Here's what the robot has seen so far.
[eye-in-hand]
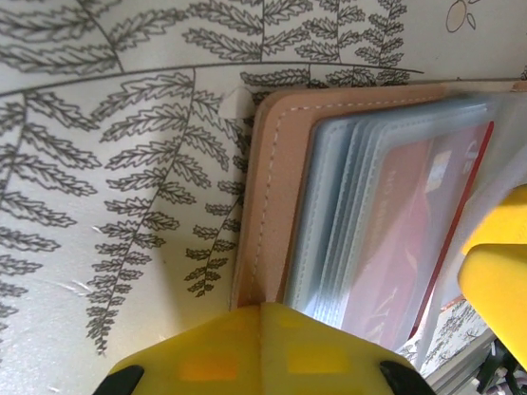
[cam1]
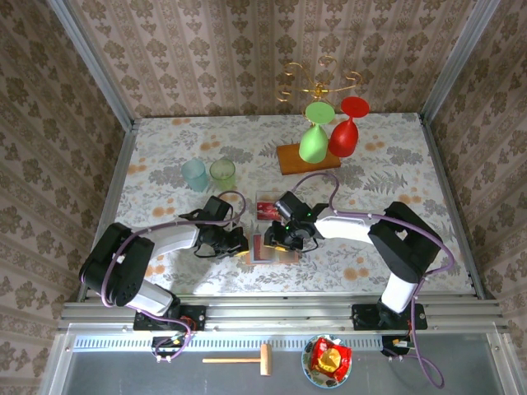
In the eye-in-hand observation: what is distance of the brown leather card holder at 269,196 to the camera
7.5 cm

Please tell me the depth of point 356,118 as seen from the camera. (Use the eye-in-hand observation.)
7.4 cm

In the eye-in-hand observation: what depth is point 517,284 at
9.5 cm

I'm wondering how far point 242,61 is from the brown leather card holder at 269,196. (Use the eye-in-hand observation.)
2.6 cm

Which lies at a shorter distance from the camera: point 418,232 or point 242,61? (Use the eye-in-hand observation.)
point 242,61

